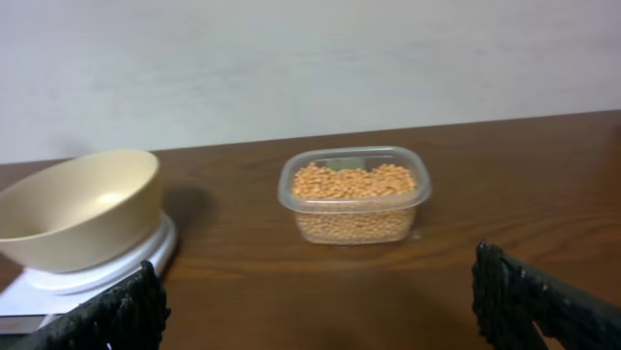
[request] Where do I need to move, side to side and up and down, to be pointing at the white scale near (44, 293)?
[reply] 26 centimetres to the left and 17 centimetres down
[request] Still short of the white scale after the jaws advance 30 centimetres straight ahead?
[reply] no
